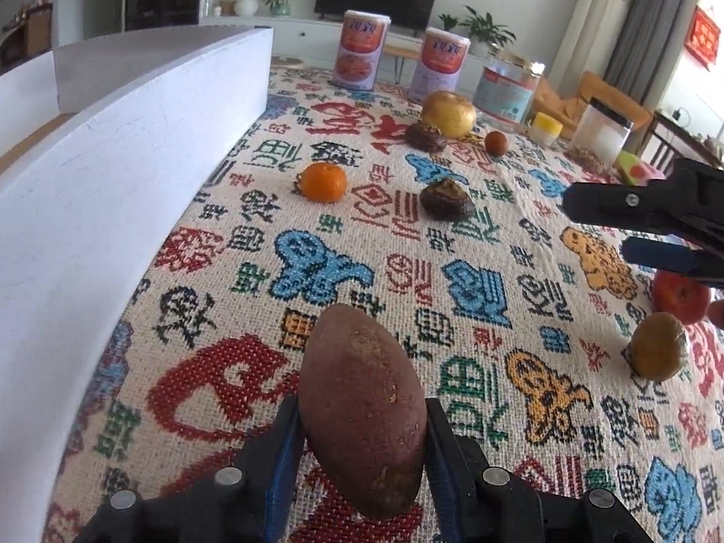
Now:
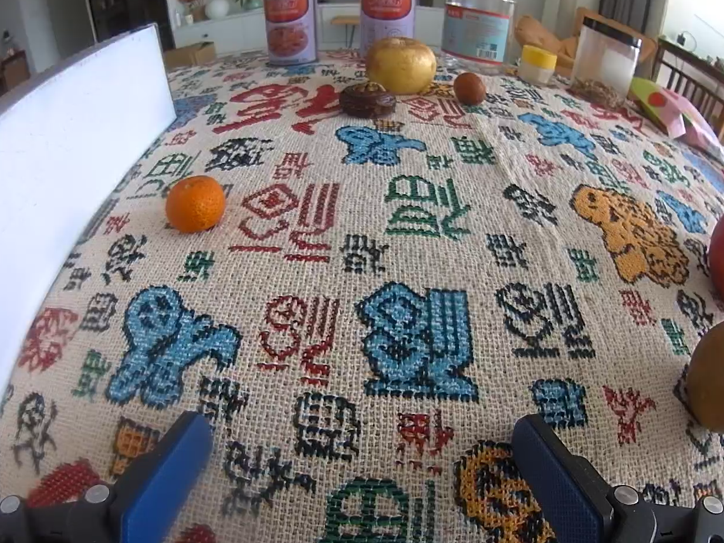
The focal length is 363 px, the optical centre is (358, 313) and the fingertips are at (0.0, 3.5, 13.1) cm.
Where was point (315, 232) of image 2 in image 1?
[408, 222]
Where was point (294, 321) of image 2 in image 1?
[406, 269]
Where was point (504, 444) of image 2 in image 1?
[528, 352]
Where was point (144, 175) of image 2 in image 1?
[254, 149]
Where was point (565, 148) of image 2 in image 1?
[559, 200]
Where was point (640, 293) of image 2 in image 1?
[601, 297]
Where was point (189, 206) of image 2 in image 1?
[328, 183]
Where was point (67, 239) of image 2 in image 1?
[197, 182]
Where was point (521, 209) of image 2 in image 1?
[530, 235]
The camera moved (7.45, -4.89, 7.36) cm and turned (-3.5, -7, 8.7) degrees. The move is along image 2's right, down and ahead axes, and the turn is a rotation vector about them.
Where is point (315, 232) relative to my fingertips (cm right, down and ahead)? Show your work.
Match in image 1: (408, 222)
Lens distortion: small
With the camera's turn undone = (408, 222) rotated by (3.5, 7, -8.7) degrees = (439, 185)
Disparity in x = 439 - 315 = 124 px
Pixels from centre = 439 - 358 = 81 px
Depth = (focal length * move right - pixels from centre * move ahead) / disparity = (363 * 7.45 - 81 * 7.36) / 124 = (2704.35 - 596.16) / 124 = 2108.19 / 124 = 17.0 cm
Right of the camera: about -2.1 cm
Down from the camera: about -3.9 cm
From the fingertips = (right, down, depth) - fingertips = (-2.1, -3.9, 17.0) - (0.0, 3.5, 13.1) = (-2.1, -7.4, 3.9) cm
Is that point where the fingertips would close? no
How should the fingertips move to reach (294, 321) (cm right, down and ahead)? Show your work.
Match in image 1: (406, 269)
Lens distortion: small
With the camera's turn undone = (406, 269) rotated by (3.5, 7, -8.7) degrees = (443, 235)
Disparity in x = 443 - 294 = 149 px
Pixels from centre = 443 - 358 = 85 px
Depth = (focal length * move right - pixels from centre * move ahead) / disparity = (363 * 7.45 - 85 * 7.36) / 149 = (2704.35 - 625.6) / 149 = 2078.75 / 149 = 14.0 cm
Right of the camera = (x - centre x) * depth / focal length = (294 - 358) * 14.0 / 363 = -2.5 cm
Down from the camera = (y - centre y) * depth / focal length = (321 - 313) * 14.0 / 363 = 0.3 cm
From the fingertips = (right, down, depth) - fingertips = (-2.5, 0.3, 14.0) - (0.0, 3.5, 13.1) = (-2.5, -3.2, 0.9) cm
Is that point where the fingertips would close? no
